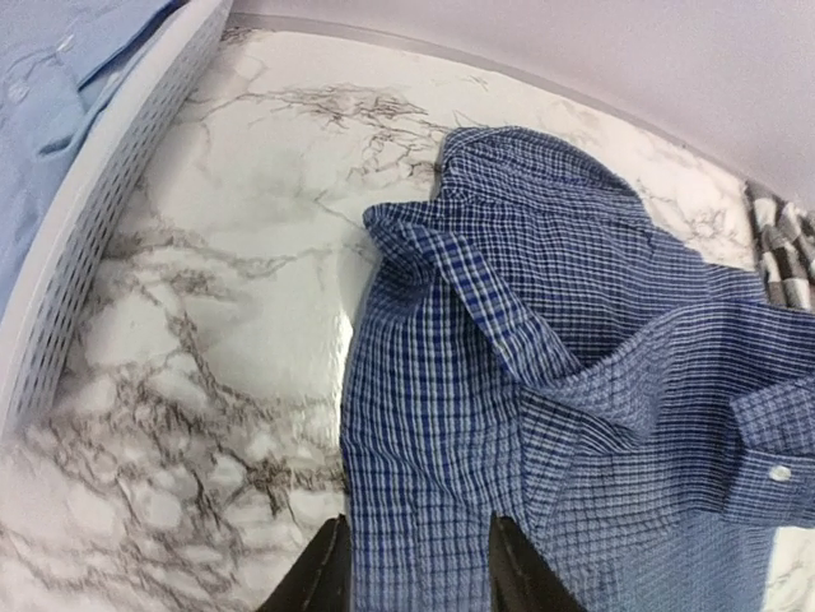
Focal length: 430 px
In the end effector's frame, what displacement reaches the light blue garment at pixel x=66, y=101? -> 19.2 centimeters to the left, 12.6 centimeters up and 13.2 centimeters forward in the hand's frame.
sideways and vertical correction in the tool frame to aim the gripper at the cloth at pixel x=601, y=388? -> To center the cloth at pixel x=601, y=388 on the tool axis, the gripper moves 8.8 centimeters to the right and 2.4 centimeters down.
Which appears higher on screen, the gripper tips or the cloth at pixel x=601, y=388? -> The cloth at pixel x=601, y=388 is higher in the photo.
